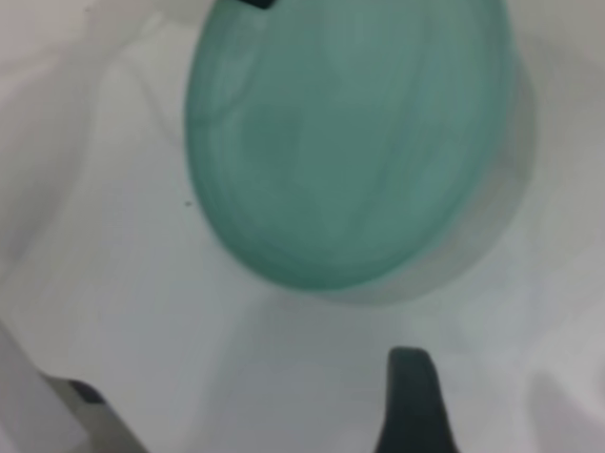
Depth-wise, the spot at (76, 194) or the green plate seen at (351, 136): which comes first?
The green plate seen at (351, 136).
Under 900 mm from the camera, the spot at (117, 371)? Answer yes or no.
Yes.
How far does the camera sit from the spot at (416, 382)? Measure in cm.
10.8 cm.
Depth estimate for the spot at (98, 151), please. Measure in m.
0.479 m.
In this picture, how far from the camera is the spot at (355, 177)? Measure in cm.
36.9 cm.
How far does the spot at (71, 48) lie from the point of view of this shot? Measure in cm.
51.9 cm.
